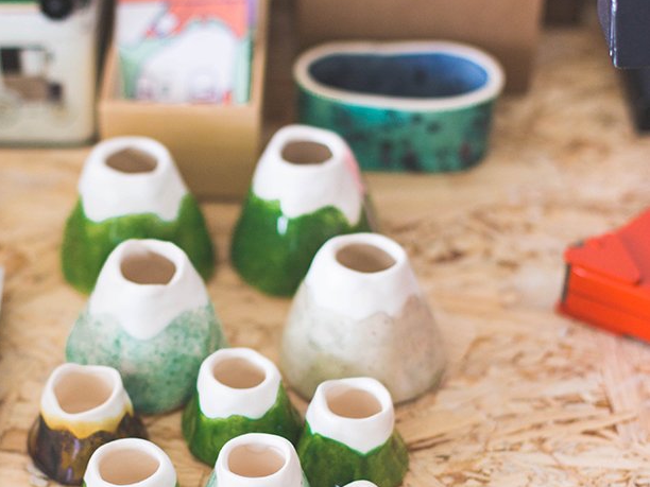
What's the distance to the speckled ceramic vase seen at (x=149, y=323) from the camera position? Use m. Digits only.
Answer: 0.982
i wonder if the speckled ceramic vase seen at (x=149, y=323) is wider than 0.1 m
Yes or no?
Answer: No
